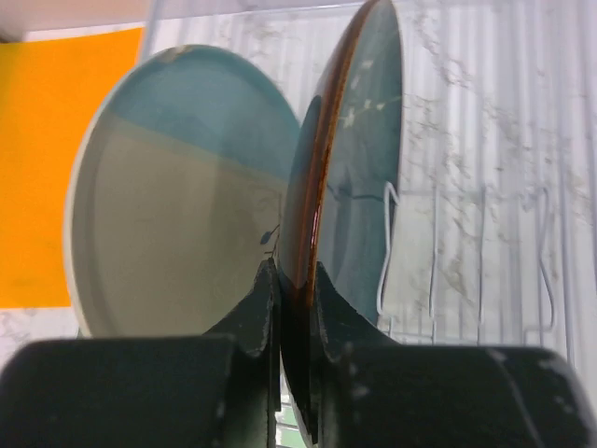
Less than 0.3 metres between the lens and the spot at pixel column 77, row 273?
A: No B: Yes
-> B: Yes
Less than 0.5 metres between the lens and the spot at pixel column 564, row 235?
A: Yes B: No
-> A: Yes
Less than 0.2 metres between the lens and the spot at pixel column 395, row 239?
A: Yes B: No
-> B: No
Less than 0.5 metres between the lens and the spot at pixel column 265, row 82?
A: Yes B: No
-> A: Yes
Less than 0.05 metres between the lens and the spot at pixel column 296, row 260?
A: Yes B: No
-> B: No
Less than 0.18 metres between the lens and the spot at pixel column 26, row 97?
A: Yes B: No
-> B: No
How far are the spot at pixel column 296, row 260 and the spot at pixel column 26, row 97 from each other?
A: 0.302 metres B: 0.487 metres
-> B: 0.487 metres
